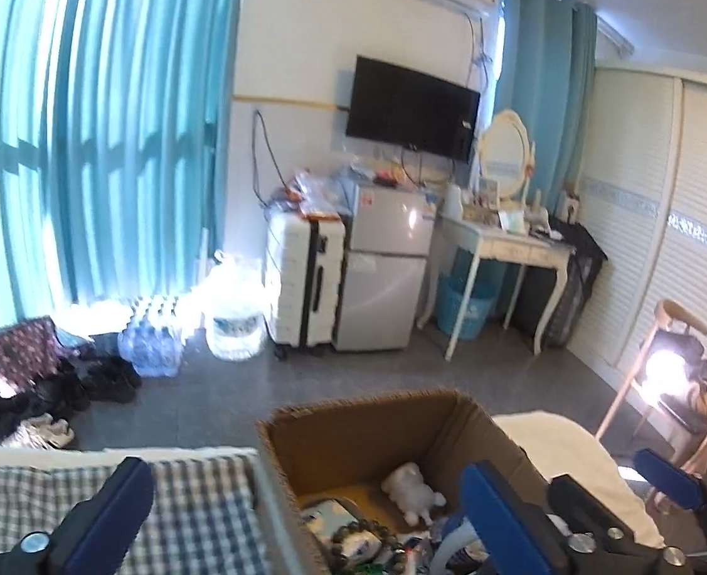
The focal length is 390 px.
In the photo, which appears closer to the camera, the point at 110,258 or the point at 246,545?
the point at 246,545

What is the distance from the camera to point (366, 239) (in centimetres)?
167.6

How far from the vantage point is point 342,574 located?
0.260 meters

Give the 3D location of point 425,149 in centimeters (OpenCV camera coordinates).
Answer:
(39.0, -73.5, 194.3)

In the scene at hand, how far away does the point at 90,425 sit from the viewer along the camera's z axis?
3.590ft

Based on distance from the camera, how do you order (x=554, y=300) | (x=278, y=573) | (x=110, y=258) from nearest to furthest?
1. (x=278, y=573)
2. (x=110, y=258)
3. (x=554, y=300)

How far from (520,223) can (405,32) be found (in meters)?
1.164

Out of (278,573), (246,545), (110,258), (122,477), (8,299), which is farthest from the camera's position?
(110,258)

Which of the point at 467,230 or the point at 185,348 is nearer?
the point at 185,348

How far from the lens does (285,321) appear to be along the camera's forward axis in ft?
5.543

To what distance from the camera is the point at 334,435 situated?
350 millimetres

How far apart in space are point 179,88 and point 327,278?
1.187 metres

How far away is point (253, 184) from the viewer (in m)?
1.811

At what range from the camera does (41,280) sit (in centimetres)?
147.0

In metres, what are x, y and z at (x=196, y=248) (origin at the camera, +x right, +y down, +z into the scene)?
(-0.799, -0.219, 1.885)

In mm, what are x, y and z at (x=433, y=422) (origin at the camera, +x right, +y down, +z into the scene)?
(92, 146, 406)

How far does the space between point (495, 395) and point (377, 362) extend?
60.6cm

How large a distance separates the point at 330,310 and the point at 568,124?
2.020 m

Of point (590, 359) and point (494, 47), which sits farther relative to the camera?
point (590, 359)

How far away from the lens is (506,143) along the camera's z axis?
203.0cm

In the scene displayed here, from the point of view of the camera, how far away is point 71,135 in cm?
141.6

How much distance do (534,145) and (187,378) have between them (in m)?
2.274

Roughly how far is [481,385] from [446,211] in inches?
36.27
